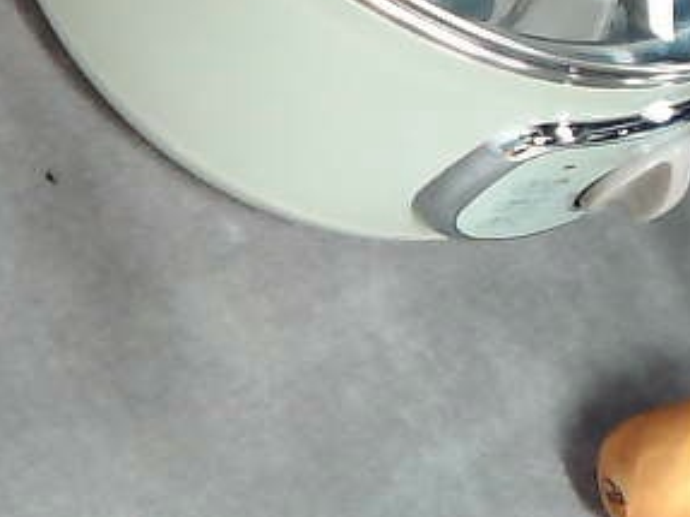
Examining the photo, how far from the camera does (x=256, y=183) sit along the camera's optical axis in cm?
32.4

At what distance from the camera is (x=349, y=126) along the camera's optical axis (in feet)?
0.93

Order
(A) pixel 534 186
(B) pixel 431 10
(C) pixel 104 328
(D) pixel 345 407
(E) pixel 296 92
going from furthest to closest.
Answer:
(D) pixel 345 407 > (C) pixel 104 328 > (A) pixel 534 186 > (E) pixel 296 92 > (B) pixel 431 10

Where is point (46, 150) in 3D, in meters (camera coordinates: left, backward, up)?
(0.096, -0.350, 0.035)

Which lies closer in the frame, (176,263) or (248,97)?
(248,97)

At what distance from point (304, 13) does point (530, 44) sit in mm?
53

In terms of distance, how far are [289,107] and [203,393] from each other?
4.20 inches

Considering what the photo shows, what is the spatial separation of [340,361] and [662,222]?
155 mm

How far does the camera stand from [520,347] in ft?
1.30

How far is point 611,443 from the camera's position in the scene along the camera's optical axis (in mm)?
372

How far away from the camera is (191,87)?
297mm

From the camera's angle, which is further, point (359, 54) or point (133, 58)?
point (133, 58)

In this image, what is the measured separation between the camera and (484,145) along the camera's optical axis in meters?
0.28

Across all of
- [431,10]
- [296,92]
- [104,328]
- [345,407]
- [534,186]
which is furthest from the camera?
[345,407]

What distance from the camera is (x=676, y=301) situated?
1.408 ft

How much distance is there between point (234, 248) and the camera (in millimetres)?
365

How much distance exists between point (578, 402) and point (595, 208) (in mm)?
103

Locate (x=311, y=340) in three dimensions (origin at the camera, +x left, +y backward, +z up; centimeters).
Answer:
(1.1, -36.6, -2.7)

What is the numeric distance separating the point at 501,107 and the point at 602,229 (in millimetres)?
174

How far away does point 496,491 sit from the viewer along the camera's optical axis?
374mm

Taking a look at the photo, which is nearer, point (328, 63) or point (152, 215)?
point (328, 63)

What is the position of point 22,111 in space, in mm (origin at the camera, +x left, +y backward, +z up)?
(104, -351, 48)

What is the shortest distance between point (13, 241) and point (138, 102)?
0.06 meters
